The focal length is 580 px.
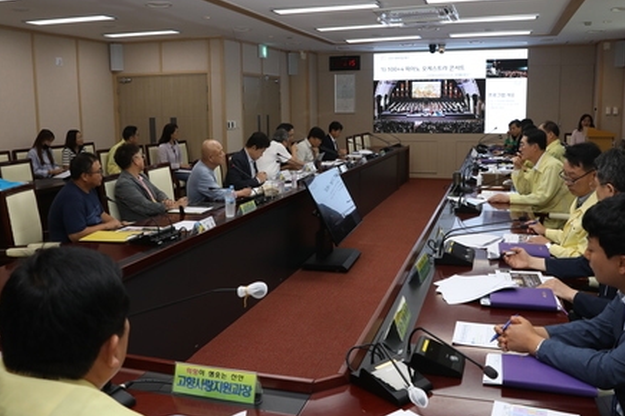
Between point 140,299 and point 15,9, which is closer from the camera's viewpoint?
point 140,299

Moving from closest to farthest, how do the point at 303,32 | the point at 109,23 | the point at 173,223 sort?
the point at 173,223, the point at 109,23, the point at 303,32

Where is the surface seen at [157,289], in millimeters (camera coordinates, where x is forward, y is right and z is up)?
(2791, -746, -389)

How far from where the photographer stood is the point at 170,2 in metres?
5.87

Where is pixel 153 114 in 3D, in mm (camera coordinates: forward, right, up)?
(9557, -2645, 1562)

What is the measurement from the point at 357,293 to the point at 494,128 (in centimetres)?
791

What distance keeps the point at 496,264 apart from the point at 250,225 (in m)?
1.75

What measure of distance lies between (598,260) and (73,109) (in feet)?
28.0

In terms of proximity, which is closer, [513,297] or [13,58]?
[513,297]

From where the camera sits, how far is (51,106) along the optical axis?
827 cm

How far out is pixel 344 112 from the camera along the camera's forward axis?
12083 mm

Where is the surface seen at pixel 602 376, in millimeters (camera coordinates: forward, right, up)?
(1437, 712, -414)

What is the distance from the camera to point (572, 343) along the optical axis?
69.3 inches

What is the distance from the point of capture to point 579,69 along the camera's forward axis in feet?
35.2

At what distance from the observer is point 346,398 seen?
144 cm

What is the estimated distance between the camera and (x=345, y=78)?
1195 cm

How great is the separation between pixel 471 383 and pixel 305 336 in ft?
7.06

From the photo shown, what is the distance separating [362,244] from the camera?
6026mm

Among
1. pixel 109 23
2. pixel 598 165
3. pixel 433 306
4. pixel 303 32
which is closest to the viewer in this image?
pixel 433 306

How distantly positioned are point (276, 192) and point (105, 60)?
20.3ft

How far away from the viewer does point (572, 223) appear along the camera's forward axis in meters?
2.90

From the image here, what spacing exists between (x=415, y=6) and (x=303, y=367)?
4.69 meters
